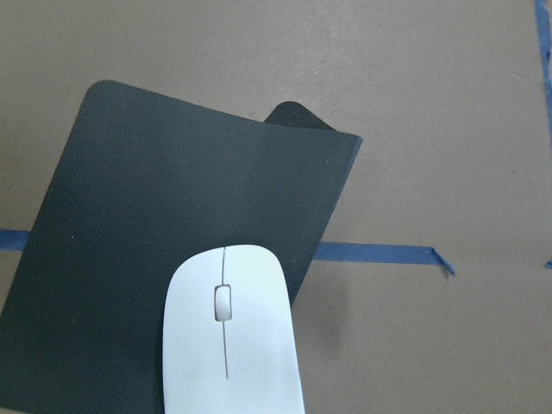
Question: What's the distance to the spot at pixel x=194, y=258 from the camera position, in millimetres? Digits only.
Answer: 189

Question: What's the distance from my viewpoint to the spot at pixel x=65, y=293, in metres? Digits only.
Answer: 0.19

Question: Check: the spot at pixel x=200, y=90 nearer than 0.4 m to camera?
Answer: Yes

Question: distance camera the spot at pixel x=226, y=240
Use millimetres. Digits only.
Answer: 203

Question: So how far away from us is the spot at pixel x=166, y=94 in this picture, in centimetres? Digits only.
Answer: 22

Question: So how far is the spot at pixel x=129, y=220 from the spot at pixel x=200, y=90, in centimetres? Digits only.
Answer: 8

